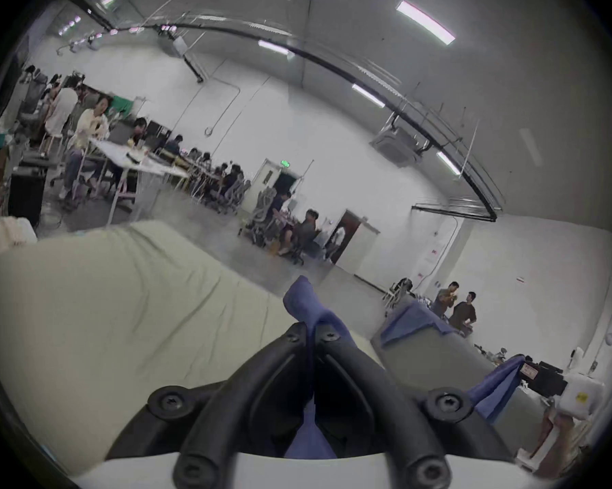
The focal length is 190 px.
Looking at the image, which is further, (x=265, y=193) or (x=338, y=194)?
(x=338, y=194)

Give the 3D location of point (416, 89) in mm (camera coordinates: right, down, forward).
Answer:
(2704, -3781, 3235)

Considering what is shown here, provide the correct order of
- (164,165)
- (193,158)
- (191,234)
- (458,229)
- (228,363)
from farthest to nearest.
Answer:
(458,229) > (193,158) > (191,234) > (164,165) > (228,363)

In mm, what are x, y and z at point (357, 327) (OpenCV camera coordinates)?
(951, 1547, 3307)

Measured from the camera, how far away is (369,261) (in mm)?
7665

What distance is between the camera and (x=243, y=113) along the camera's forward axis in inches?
244.29

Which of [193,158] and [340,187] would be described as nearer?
[193,158]

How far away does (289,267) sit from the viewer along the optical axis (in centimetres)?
418.7

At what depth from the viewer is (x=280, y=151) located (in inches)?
261.59

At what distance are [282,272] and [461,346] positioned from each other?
3169 mm

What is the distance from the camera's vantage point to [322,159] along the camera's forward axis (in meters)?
6.794

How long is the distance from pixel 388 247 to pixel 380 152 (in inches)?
178.10

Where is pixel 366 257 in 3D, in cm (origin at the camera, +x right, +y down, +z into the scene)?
(243.1, 55.5, 762.9)

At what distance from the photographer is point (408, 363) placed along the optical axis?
97.5 cm

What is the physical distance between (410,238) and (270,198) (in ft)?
20.804

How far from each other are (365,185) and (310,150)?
8.181ft

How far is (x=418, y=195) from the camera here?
721.7 centimetres

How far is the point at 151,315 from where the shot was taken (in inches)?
21.80

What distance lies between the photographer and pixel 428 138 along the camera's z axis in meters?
2.919

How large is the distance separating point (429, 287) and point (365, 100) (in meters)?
7.229

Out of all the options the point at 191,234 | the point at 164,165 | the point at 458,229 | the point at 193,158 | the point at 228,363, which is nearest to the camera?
the point at 228,363

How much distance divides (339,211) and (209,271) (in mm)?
6523

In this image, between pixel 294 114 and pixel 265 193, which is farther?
pixel 294 114
